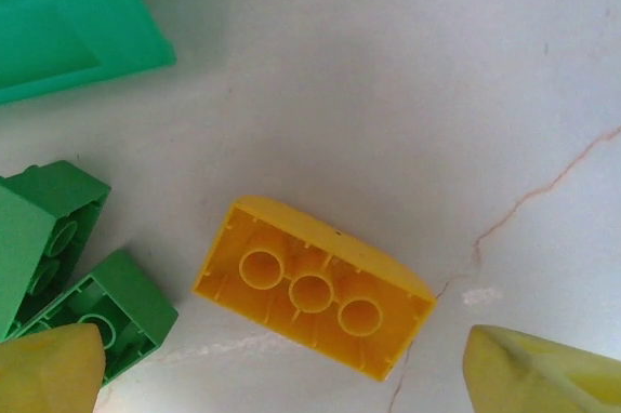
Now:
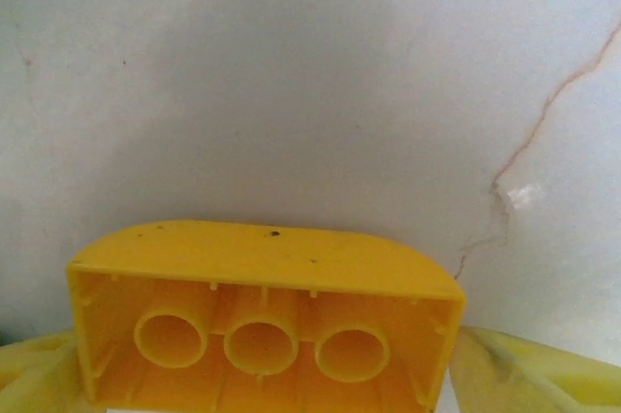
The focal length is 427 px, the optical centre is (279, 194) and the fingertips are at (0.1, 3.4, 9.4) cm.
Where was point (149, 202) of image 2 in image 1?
[264, 193]
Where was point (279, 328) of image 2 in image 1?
[327, 284]
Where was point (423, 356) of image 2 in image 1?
[399, 331]
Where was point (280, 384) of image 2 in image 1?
[305, 324]
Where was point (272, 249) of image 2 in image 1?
[338, 241]
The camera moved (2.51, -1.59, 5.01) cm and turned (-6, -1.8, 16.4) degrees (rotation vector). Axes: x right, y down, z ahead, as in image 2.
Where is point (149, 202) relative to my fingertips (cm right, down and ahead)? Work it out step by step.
Same point in image 1: (264, 193)
Lens distortion: small
Without the rotation = (264, 193) rotated by (6, 1.8, -16.4) degrees = (271, 151)
Parallax in x = 271 - 149 = 122 px
Pixels from centre = 271 - 279 = -8 px
Depth = (focal length · move right - pixels from centre · move ahead) / parallax = (427 · 2.51 - (-8) · 5.01) / 122 = (1071.77 - (-40.08)) / 122 = 1111.85 / 122 = 9.1 cm
Right of the camera = (x - centre x) · depth / focal length = (149 - 279) · 9.1 / 427 = -2.8 cm
Down from the camera = (y - centre y) · depth / focal length = (202 - 194) · 9.1 / 427 = 0.2 cm
From the fingertips = (right, down, depth) - fingertips = (-2.8, 0.2, 9.1) - (0.1, 3.4, 9.4) = (-2.9, -3.2, -0.3) cm
Between the fingers? no
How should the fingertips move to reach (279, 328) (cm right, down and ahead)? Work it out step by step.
Same point in image 1: (327, 284)
Lens distortion: small
Without the rotation = (327, 284) rotated by (6, 1.8, -16.4) degrees = (357, 220)
Parallax in y = 220 - 328 = -108 px
Pixels from centre = 220 - 194 = 26 px
Depth = (focal length · move down - pixels from centre · move ahead) / parallax = (427 · (-1.59) - 26 · 5.01) / (-108) = (-678.93 - 130.26) / (-108) = -809.19 / (-108) = 7.5 cm
Right of the camera = (x - centre x) · depth / focal length = (279 - 279) · 7.5 / 427 = 0.0 cm
Down from the camera = (y - centre y) · depth / focal length = (328 - 194) · 7.5 / 427 = 2.4 cm
From the fingertips = (right, down, depth) - fingertips = (0.0, 2.4, 7.5) - (0.1, 3.4, 9.4) = (-0.1, -1.0, -1.9) cm
Between the fingers? maybe
